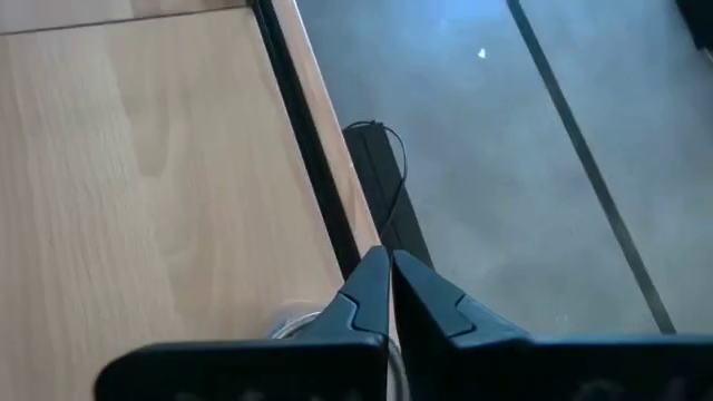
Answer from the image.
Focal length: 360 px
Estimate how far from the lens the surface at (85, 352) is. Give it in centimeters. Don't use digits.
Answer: Twenty-one centimetres
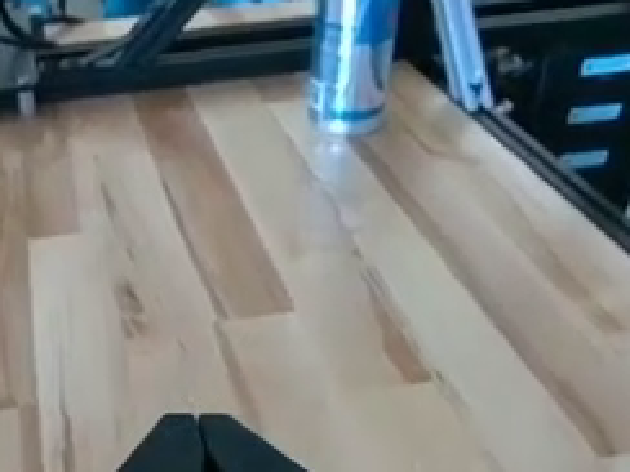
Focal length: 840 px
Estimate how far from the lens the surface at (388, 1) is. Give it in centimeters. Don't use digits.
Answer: Fifty-seven centimetres
